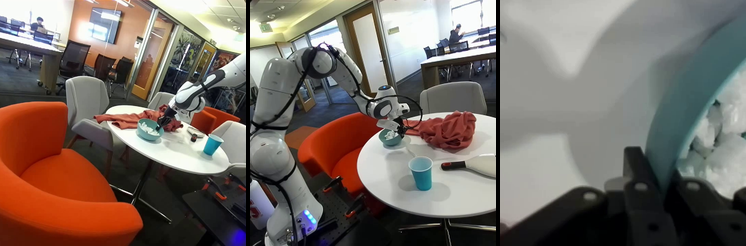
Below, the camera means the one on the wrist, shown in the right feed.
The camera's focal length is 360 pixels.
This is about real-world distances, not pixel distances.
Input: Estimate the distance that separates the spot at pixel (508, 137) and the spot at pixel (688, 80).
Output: about 11.5 centimeters
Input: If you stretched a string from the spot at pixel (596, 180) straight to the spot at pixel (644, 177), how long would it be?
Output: about 10.7 centimeters
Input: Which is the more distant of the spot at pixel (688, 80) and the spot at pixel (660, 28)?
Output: the spot at pixel (660, 28)
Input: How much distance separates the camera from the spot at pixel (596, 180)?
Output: about 24.0 centimeters
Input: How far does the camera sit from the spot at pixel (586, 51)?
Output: about 19.2 centimeters
